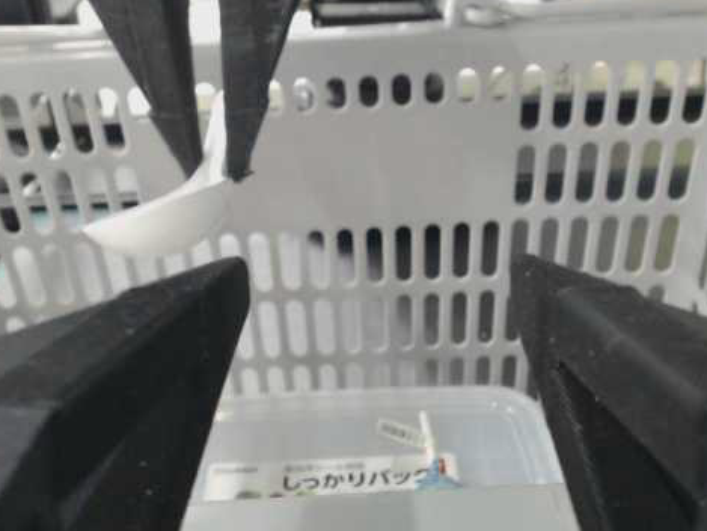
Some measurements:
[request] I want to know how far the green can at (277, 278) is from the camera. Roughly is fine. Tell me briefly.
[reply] I can't spot any green can.
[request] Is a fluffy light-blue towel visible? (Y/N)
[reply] N
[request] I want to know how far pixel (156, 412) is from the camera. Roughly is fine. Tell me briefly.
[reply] 0.13 metres.
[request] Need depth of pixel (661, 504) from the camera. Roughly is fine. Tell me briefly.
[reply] That's 0.12 metres.
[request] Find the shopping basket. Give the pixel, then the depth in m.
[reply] (517, 65), 0.45 metres
